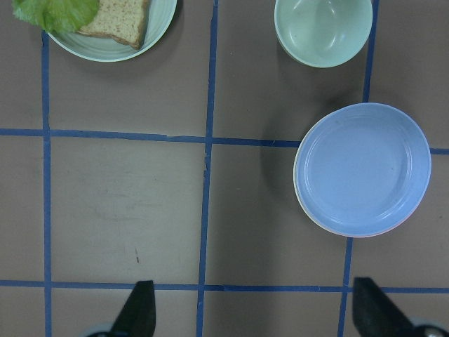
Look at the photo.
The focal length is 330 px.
range to the blue plate = 20 inches.
the blue plate est. width = 8 inches.
